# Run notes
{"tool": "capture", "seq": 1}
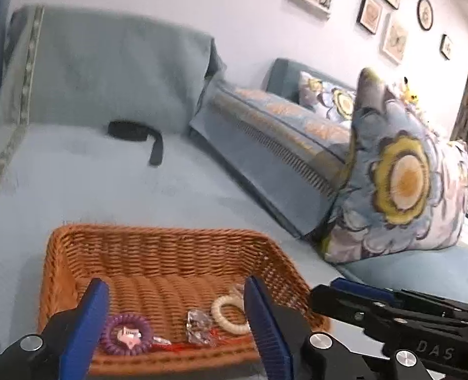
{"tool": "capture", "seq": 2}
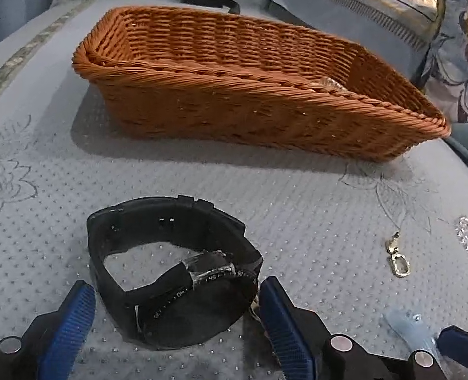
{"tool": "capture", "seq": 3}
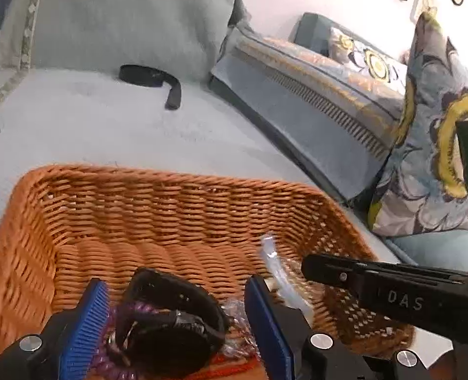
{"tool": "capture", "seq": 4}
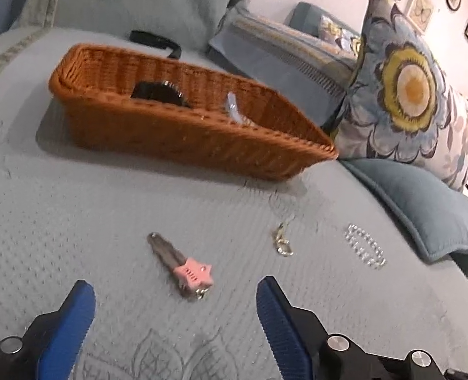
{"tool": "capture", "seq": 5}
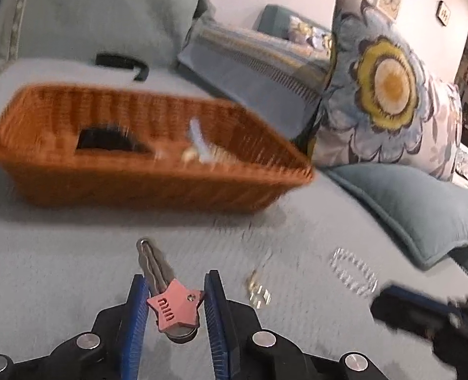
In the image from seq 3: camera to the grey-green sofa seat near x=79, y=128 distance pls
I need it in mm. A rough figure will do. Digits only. 427
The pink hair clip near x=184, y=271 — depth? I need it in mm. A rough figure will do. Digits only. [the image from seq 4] 169
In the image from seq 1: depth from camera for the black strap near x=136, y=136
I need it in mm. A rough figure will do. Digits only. 958
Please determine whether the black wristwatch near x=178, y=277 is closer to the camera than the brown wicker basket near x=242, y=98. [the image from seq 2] Yep
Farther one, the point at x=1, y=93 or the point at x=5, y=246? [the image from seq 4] point at x=1, y=93
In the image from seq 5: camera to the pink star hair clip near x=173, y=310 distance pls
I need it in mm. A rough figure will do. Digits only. 111
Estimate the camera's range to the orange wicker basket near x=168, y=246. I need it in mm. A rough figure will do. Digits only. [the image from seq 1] 368
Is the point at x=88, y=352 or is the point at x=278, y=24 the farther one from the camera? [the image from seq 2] point at x=278, y=24
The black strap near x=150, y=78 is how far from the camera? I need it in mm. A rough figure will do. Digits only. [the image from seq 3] 827
